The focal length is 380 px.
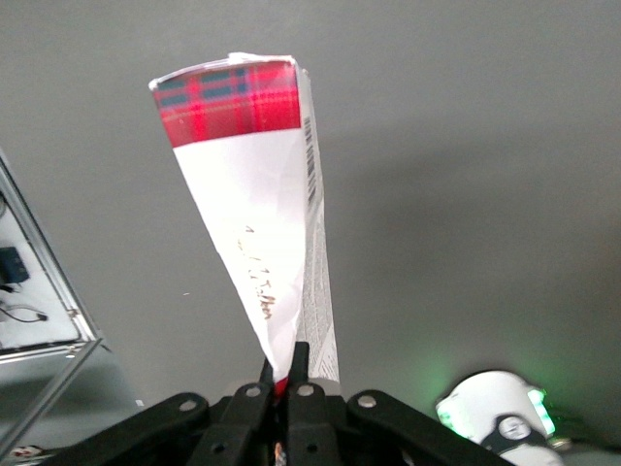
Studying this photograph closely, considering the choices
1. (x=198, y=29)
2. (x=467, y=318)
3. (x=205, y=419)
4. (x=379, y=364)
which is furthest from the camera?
(x=379, y=364)

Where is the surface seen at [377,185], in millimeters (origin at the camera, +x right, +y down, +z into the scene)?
(96, -77, 557)

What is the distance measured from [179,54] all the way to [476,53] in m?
0.387

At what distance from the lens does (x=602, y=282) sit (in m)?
0.611

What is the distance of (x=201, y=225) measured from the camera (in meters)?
0.592

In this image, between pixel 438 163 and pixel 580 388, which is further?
pixel 580 388

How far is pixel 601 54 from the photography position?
0.479 m

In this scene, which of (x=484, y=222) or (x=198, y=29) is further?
(x=484, y=222)

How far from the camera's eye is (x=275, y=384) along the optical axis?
0.407ft

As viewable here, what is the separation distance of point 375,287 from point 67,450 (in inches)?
22.15

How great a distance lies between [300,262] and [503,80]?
492 millimetres

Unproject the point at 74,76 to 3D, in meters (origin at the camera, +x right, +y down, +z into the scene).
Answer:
(-0.324, -0.220, 0.508)

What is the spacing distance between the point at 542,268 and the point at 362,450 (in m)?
0.611

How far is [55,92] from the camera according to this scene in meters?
0.517

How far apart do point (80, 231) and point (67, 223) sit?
2.2cm

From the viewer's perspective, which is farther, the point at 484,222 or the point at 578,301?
the point at 578,301

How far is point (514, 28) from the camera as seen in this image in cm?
47.0

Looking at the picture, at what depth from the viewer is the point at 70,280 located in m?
0.640

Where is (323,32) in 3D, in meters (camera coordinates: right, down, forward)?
(0.013, -0.262, 0.478)

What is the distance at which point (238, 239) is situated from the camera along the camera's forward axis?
0.128m

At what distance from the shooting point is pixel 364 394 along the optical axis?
110 mm

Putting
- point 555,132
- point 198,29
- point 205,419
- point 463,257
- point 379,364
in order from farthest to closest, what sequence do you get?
point 379,364 → point 463,257 → point 555,132 → point 198,29 → point 205,419

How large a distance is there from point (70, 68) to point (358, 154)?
409 millimetres
